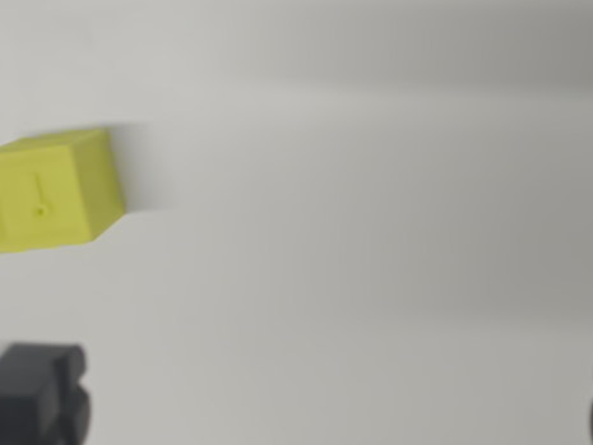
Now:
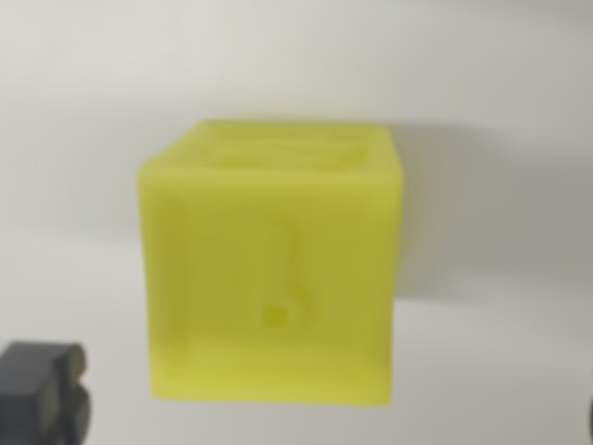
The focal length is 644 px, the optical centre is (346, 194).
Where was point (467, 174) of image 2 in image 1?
[148, 145]
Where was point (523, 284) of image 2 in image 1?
[191, 195]
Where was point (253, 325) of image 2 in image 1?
[30, 218]
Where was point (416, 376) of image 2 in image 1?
[153, 251]
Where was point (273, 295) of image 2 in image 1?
[35, 203]
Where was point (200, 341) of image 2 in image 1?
[10, 228]
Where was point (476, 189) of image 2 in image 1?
[155, 152]
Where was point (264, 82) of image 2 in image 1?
[42, 118]
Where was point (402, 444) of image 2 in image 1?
[156, 288]
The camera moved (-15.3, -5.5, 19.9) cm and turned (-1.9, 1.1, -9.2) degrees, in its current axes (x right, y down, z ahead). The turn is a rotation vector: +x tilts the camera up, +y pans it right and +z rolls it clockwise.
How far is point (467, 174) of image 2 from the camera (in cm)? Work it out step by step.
In image 1: (148, 145)
Lens distortion: small
Without the rotation = (148, 145) rotated by (1.9, -1.1, 9.2) degrees = (146, 91)
Disparity in x = 146 - 467 = -321 px
Pixels from centre = 146 - 346 = -200 px
Depth = (focal length * move right - pixels from centre * move ahead) / disparity = (644 * (-15.3) - (-200) * 19.9) / (-321) = (-9853.2 - (-3980)) / (-321) = -5873.2 / (-321) = 18.3 cm
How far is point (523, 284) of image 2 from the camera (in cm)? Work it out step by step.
In image 1: (191, 195)
Lens distortion: small
Without the rotation = (191, 195) rotated by (1.9, -1.1, 9.2) degrees = (181, 148)
Disparity in x = 181 - 523 = -342 px
Pixels from centre = 181 - 346 = -165 px
Depth = (focal length * move right - pixels from centre * move ahead) / disparity = (644 * (-15.3) - (-165) * 19.9) / (-342) = (-9853.2 - (-3283.5)) / (-342) = -6569.7 / (-342) = 19.2 cm
